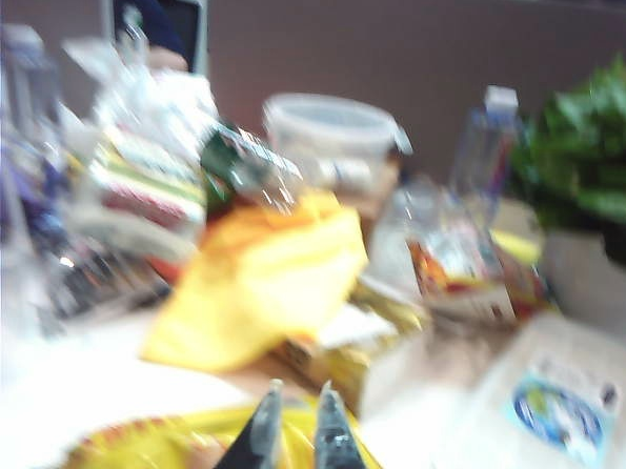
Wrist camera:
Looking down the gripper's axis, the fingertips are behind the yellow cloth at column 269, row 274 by 11 in.
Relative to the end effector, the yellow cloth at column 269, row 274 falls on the left.
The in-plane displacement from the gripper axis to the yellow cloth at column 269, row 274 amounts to 3 in left and 8 in down.
